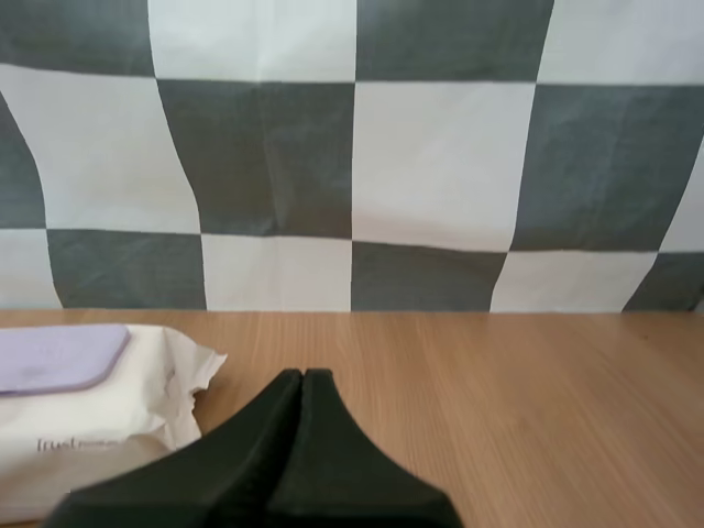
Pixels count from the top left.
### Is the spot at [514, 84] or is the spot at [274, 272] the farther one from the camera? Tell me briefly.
Probably the spot at [274, 272].

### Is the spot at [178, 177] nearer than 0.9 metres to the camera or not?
yes

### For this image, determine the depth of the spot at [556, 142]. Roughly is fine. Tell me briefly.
About 0.38 metres.

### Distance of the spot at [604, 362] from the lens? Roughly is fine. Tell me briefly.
Somewhere near 0.41 metres.

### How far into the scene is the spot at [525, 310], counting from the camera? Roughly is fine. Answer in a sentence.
I'd say 0.48 metres.

